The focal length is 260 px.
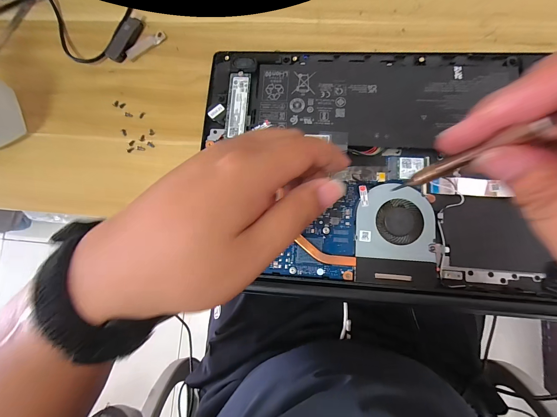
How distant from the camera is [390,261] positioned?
233 millimetres

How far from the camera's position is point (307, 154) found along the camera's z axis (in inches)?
5.55

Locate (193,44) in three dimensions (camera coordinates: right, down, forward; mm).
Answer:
(-94, -182, 283)

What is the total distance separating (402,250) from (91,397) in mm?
283

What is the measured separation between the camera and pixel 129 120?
27.8 cm

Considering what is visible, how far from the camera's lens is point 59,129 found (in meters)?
0.275

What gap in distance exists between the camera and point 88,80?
28.6 cm

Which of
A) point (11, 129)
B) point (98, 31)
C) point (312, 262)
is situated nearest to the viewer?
point (312, 262)

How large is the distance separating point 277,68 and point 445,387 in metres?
0.391

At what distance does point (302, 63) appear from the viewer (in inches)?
10.57

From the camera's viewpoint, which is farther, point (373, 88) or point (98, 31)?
point (98, 31)

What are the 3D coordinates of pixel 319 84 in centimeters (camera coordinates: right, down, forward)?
(4.2, -12.5, 25.9)

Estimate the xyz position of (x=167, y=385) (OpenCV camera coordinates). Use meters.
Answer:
(-0.177, 0.283, 0.408)

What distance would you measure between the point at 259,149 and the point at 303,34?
0.224 m

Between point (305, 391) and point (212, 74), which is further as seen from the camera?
point (212, 74)

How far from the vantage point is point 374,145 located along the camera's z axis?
0.247m

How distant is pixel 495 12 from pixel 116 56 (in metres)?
0.405

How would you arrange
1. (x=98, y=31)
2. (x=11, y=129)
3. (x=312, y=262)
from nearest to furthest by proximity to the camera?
(x=312, y=262)
(x=11, y=129)
(x=98, y=31)

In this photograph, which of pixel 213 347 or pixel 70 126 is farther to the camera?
pixel 213 347

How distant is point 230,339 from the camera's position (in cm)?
36.2

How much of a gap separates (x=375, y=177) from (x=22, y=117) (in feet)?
1.275

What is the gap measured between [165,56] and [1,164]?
8.93 inches

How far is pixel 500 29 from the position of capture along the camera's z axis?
261 mm
